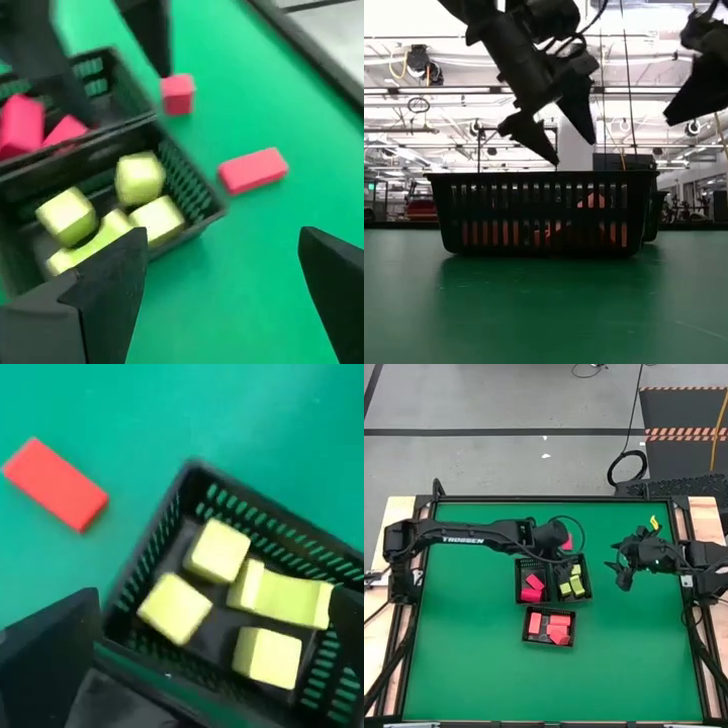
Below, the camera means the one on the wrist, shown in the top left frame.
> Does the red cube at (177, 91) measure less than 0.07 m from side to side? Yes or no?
yes
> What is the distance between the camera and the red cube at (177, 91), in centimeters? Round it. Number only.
34
